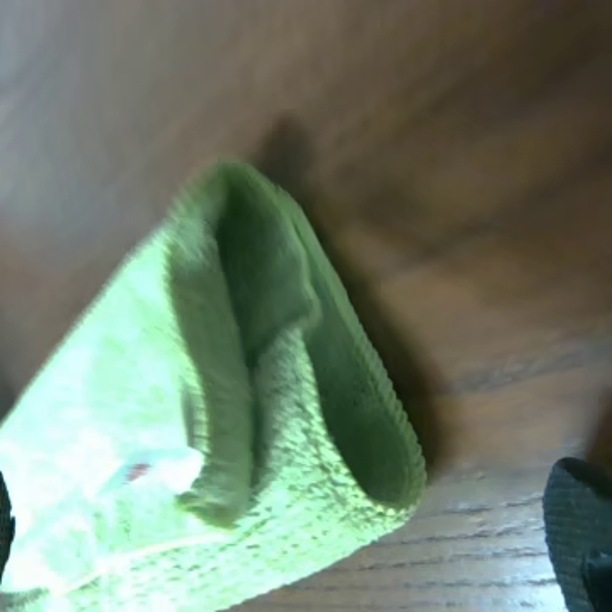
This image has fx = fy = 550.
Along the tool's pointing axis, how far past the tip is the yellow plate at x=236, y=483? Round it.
no yellow plate in view
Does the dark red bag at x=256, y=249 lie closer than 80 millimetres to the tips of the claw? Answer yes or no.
not in the image
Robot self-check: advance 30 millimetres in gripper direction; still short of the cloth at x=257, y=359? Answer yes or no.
yes
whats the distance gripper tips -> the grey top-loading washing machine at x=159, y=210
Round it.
not in the image
